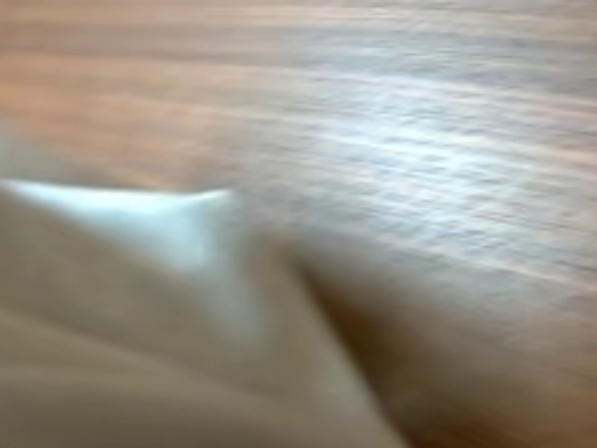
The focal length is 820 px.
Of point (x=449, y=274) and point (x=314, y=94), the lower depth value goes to point (x=449, y=274).
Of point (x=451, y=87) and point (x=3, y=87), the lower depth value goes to point (x=451, y=87).
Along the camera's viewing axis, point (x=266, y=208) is 252 millimeters out.
